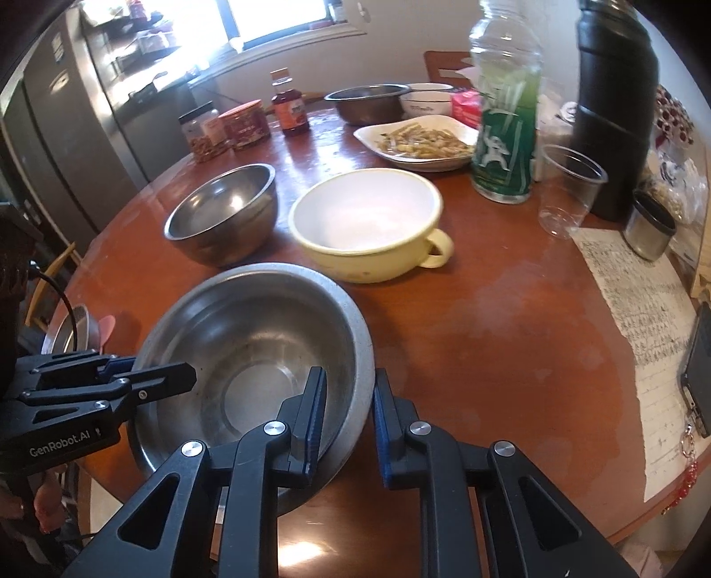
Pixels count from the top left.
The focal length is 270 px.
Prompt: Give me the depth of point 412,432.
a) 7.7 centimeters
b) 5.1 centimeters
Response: a

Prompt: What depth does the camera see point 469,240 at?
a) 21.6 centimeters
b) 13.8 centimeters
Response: a

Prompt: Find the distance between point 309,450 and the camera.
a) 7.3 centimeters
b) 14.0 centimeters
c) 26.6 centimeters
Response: a

